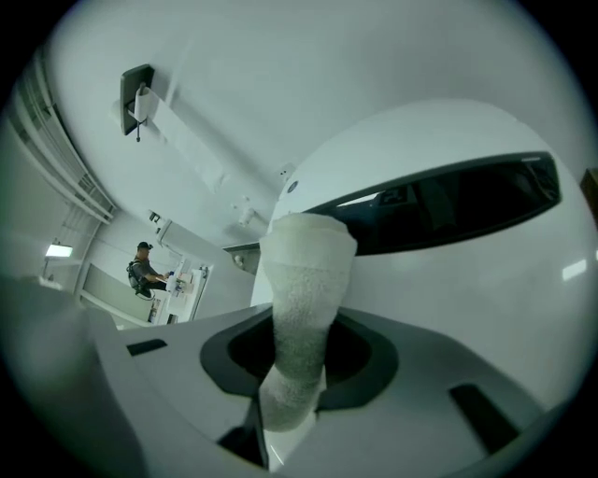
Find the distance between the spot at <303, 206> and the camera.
roughly 15.5 centimetres
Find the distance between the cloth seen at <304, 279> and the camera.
roughly 7.2 centimetres
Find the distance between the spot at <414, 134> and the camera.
roughly 9.7 centimetres
